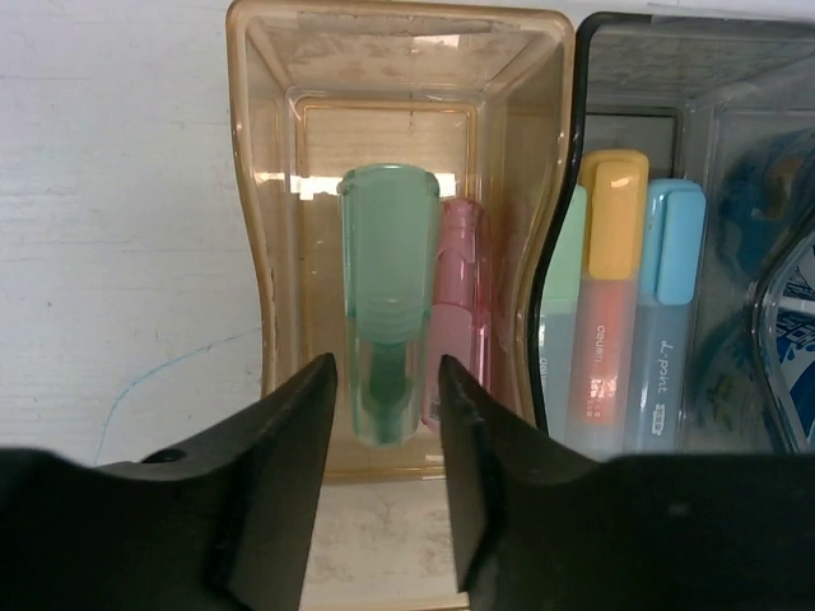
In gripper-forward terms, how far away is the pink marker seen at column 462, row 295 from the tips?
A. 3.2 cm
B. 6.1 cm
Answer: A
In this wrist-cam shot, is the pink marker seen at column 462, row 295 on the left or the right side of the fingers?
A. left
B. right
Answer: B
